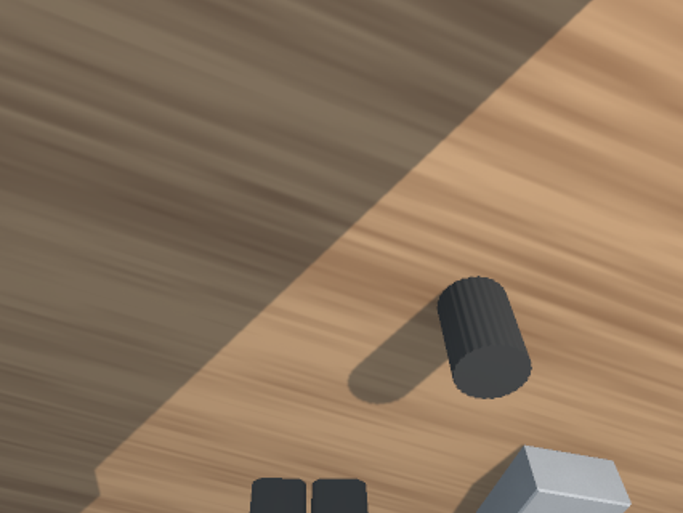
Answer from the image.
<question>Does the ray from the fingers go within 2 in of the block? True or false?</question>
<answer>False</answer>
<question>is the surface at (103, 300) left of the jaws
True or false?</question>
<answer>True</answer>
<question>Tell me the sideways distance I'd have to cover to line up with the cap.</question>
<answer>Right 2 in</answer>
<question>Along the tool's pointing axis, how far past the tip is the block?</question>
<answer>Approx. 3 in</answer>
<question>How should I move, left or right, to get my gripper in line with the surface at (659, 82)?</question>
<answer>Right</answer>
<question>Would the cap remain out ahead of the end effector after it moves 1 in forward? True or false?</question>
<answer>True</answer>
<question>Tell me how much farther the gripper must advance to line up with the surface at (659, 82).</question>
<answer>Approx. 3 in</answer>
